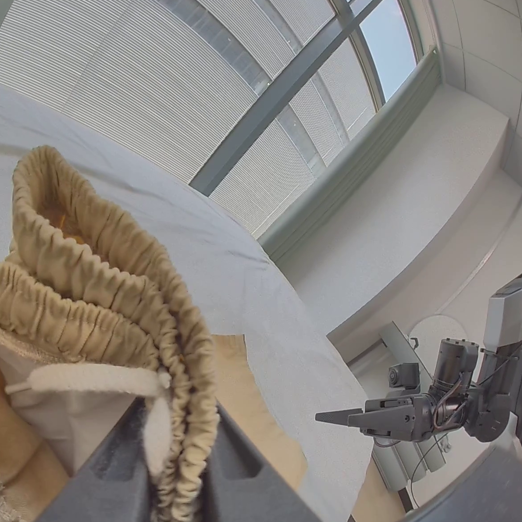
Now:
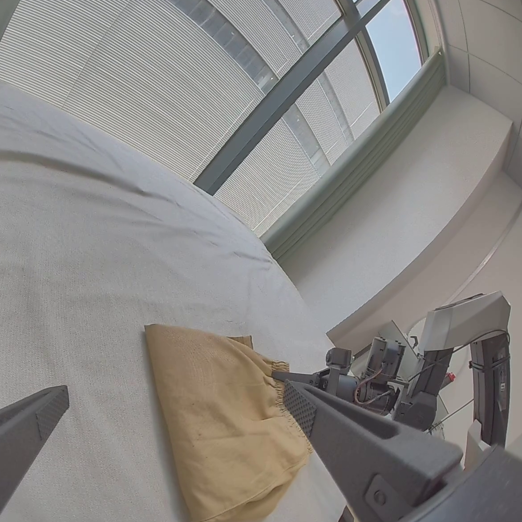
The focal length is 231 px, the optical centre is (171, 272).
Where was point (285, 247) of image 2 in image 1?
[282, 250]
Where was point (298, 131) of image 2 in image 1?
[294, 134]
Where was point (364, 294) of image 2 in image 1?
[363, 297]
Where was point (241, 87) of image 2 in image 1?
[237, 92]
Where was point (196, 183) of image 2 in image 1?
[190, 184]
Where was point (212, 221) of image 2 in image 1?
[206, 221]
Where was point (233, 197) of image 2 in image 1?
[230, 200]
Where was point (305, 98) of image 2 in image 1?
[300, 100]
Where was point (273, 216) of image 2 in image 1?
[269, 219]
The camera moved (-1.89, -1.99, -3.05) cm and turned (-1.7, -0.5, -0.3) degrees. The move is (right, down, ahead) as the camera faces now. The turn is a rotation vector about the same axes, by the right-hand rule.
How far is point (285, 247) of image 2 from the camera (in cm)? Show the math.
Match in image 1: (282, 250)
Lens distortion: too large to triangulate
Depth ≈ 186.7 cm
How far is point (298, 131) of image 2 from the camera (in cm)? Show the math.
Match in image 1: (294, 134)
Lens distortion: too large to triangulate
Depth ≈ 125.1 cm
